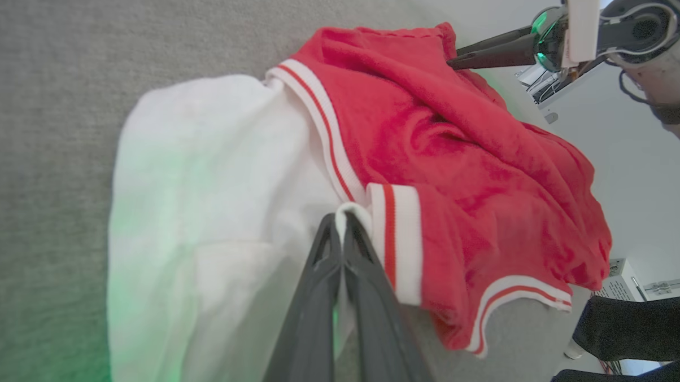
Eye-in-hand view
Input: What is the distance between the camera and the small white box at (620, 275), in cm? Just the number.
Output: 95.1
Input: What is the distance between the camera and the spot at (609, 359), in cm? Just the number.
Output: 71.7
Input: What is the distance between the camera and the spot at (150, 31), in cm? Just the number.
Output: 10.3
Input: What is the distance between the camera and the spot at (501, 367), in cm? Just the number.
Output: 16.0
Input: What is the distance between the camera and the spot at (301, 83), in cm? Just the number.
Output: 12.1
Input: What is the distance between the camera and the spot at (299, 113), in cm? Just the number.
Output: 12.1
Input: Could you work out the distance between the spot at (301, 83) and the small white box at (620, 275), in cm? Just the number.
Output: 136.2
